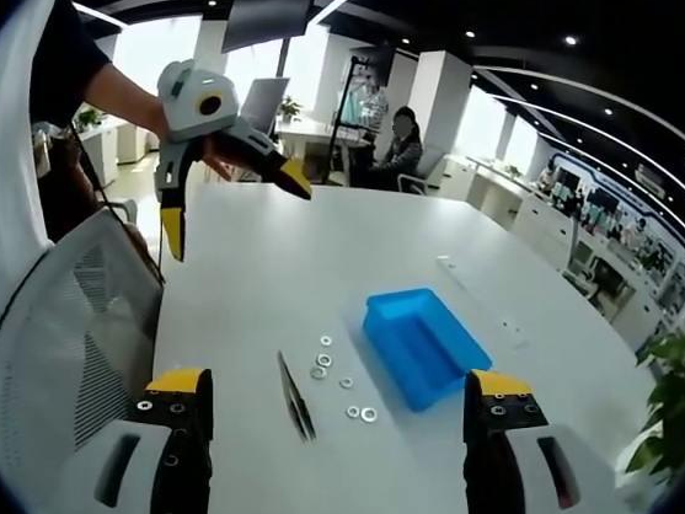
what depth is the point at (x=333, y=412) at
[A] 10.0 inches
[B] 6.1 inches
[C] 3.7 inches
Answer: A
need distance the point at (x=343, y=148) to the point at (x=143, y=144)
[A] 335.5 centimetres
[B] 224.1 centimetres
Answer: A
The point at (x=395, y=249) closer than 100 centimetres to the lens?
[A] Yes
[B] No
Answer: A
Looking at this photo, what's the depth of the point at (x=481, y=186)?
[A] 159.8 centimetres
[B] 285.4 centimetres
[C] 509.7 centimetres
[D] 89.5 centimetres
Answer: B
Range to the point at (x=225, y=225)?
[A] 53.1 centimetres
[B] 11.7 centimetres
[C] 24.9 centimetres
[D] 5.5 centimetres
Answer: A
